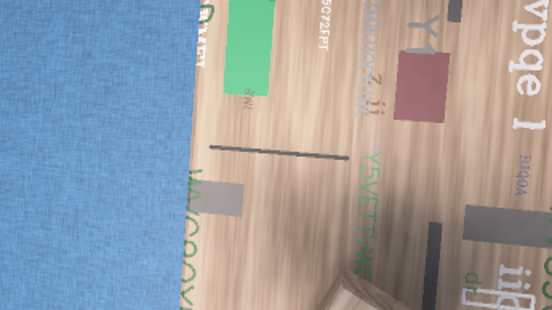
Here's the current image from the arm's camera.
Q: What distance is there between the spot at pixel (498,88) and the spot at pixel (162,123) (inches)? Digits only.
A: 33.9
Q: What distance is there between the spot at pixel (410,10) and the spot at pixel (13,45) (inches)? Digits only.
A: 39.6
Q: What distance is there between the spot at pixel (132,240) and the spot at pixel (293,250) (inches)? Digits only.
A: 34.0
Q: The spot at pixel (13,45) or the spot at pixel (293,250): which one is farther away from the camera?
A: spot at pixel (13,45)
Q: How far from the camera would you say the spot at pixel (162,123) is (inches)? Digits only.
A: 41.5
